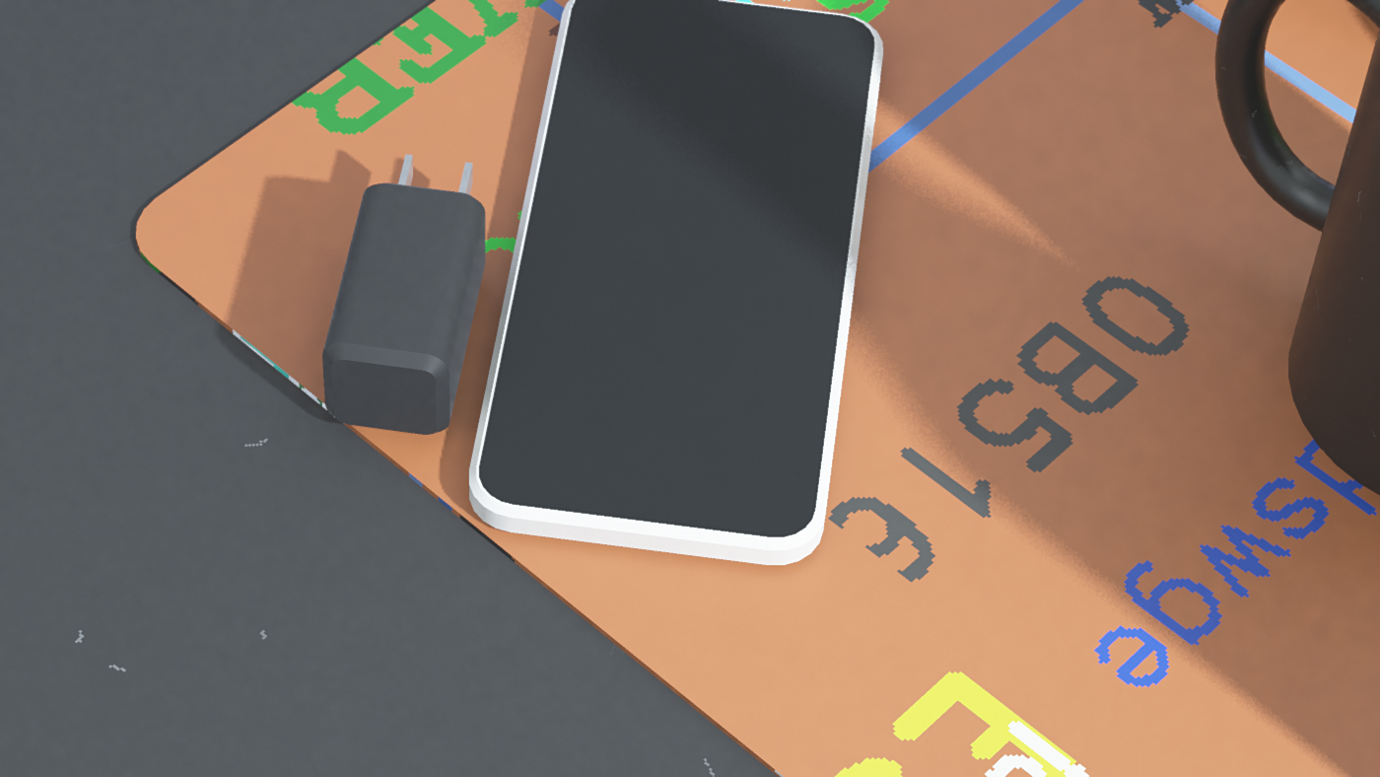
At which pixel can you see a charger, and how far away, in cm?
(405,306), 71.4 cm

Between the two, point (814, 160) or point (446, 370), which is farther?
point (814, 160)

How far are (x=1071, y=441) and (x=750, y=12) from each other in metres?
0.128

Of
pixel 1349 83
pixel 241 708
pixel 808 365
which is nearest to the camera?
pixel 241 708

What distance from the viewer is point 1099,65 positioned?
0.799 metres

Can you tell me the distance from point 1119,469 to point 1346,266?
64 mm

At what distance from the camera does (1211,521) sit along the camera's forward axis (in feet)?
2.370

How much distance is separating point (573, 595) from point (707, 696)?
0.114ft

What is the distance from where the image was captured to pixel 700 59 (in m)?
0.783

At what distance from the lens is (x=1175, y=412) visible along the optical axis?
2.425 ft

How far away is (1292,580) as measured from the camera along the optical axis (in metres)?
0.714

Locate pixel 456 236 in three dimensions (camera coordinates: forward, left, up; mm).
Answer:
(726, 47, 31)

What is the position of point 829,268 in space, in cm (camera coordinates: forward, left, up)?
(74.8, -2.9, 2.5)

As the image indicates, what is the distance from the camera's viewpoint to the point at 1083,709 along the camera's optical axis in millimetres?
693

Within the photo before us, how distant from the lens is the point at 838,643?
70.0 centimetres

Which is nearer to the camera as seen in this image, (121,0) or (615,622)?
(615,622)

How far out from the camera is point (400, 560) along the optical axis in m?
0.710
